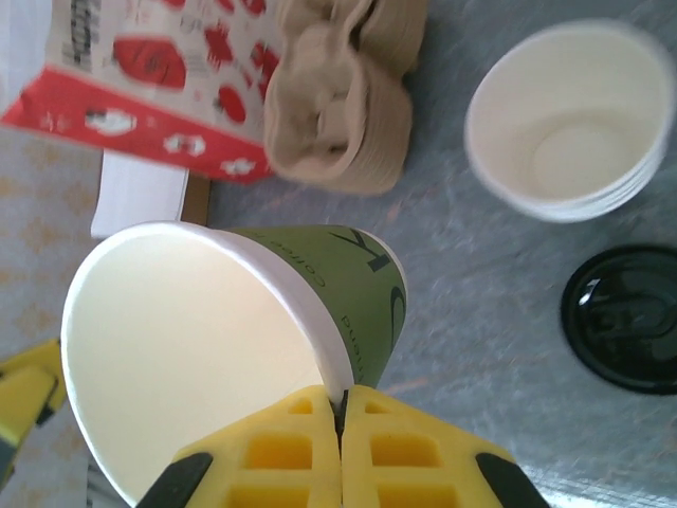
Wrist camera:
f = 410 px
[request] Which one's nearer, the spot at pixel (186, 91) or the spot at pixel (371, 198)?
[reply] The spot at pixel (186, 91).
[request] Estimate the camera's range to the spot at pixel (29, 330). No need to be exact.
[reply] ~67 cm.
[request] Work out which of the spot at pixel (382, 288) and the spot at pixel (489, 224) is closer to the camera.
[reply] The spot at pixel (382, 288).
[request] Compared with the spot at pixel (296, 421), is the spot at pixel (33, 114) closer to the camera?
[reply] No.
[request] Judging from the image, how far is the spot at pixel (371, 198) from the spot at pixel (382, 288)? No need to be exact.
[reply] ~32 cm.
